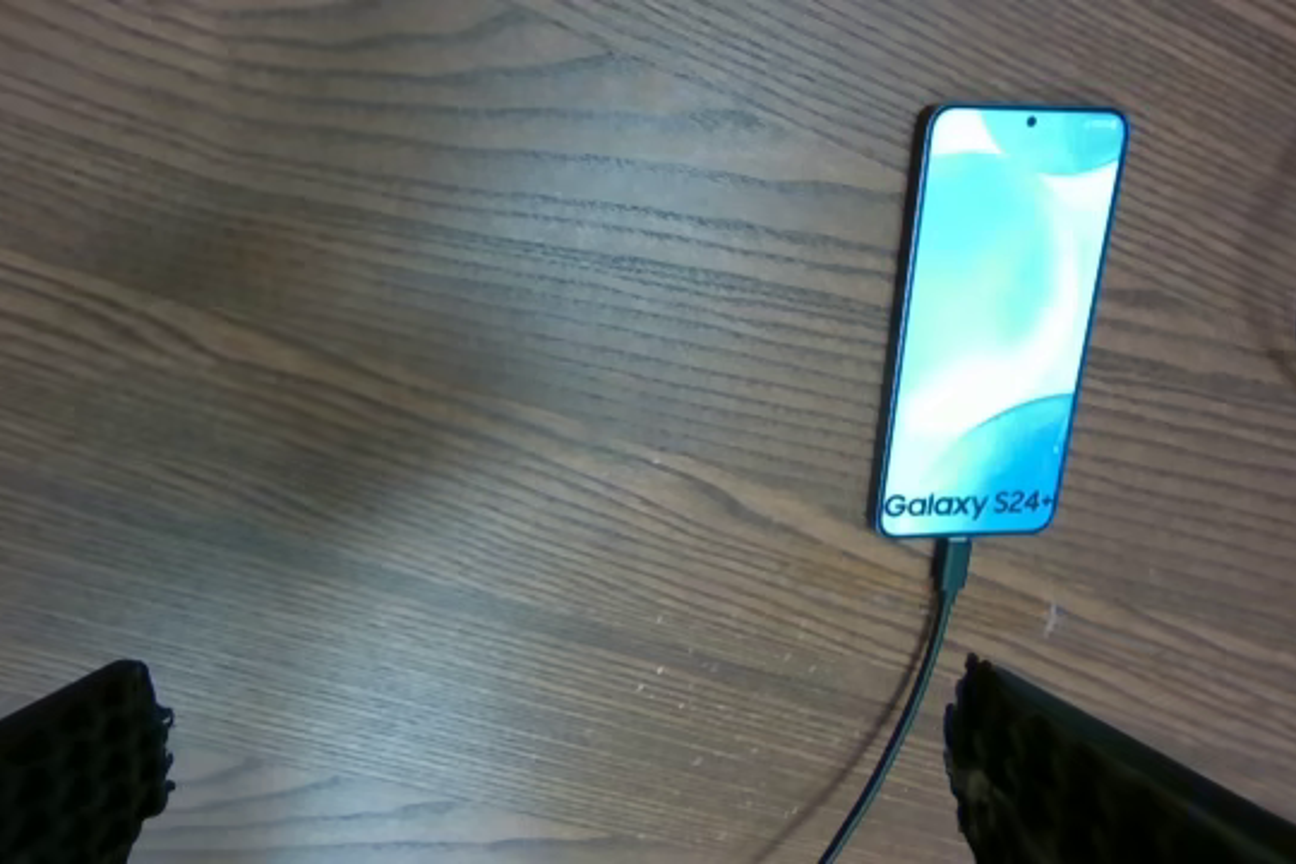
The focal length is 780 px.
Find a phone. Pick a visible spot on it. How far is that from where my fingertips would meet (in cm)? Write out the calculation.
Where the fingertips would meet: at (529, 709), depth ~ 9.5 cm
Phone: at (1018, 178), depth ~ 27.0 cm
Forward = object depth - fingertip depth = 27.0 - 9.5 = 17.5 cm
Right of the fingertips ~ 16.9 cm
Down from the fingertips ~ -12.3 cm
Total distance = sqrt(forward**2 + right**2 + down**2) = sqrt(17.5**2 + 16.9**2 + (-12.3)**2) = 27.3 cm
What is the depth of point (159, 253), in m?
0.25
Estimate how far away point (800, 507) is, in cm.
30.1
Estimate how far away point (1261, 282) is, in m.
0.30
